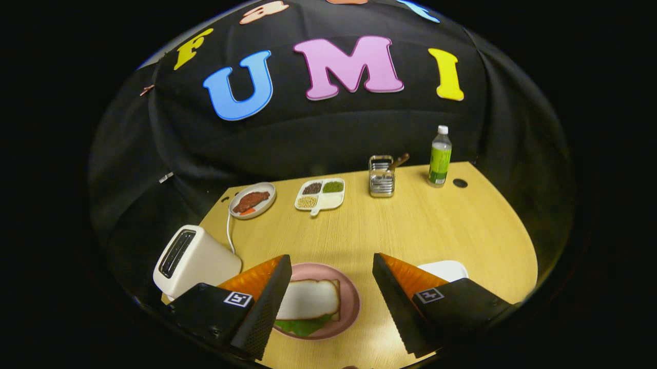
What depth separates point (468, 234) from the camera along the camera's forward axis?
0.921 ft

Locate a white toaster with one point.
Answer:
(192, 258)

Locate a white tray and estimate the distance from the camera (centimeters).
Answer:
(444, 270), 23.1 centimeters

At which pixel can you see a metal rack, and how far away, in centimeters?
(381,176), 44.7 centimeters

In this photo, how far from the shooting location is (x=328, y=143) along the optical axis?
0.609 meters

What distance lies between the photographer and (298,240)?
0.397 meters

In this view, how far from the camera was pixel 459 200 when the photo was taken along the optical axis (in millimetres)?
382

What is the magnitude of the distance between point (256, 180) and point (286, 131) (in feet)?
1.052

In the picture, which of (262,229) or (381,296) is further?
(262,229)

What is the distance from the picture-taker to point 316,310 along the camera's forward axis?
0.217 meters

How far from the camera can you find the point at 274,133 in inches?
23.15

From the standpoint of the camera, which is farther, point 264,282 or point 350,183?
point 350,183

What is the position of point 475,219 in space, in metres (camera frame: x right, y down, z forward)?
(0.360, 0.082, 0.308)

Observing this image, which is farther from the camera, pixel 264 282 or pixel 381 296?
pixel 381 296

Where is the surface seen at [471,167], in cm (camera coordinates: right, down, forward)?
(54.6, -10.7, 49.3)

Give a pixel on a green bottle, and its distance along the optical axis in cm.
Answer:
(440, 158), 38.8 cm

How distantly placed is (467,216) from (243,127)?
84.0 cm

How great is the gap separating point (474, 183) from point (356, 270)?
19.37 inches

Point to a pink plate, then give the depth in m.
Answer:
(349, 300), 0.232 m

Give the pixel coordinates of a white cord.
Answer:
(228,231)

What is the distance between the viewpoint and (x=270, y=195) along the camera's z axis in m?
0.590

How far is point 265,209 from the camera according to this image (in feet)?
1.696

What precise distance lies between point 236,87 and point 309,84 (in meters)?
0.296
